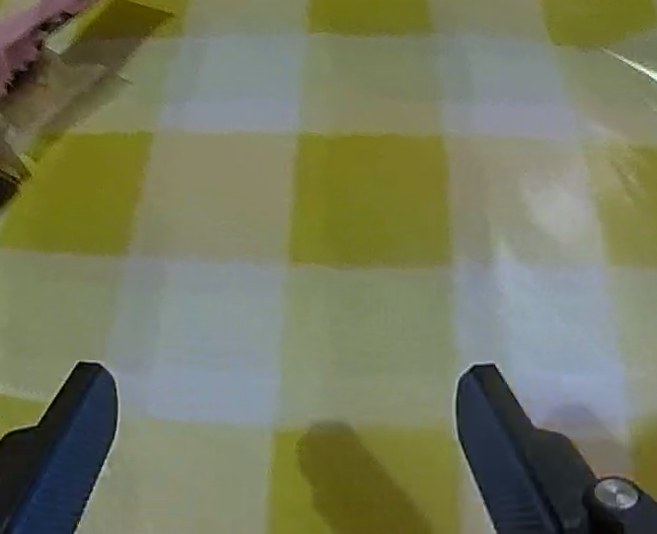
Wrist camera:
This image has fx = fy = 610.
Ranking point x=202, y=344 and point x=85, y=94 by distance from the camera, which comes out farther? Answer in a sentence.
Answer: Point x=85, y=94 is further.
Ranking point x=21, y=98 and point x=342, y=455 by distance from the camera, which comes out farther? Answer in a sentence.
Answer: Point x=21, y=98 is further.
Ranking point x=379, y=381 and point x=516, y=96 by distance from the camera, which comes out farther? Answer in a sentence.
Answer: Point x=516, y=96 is further.
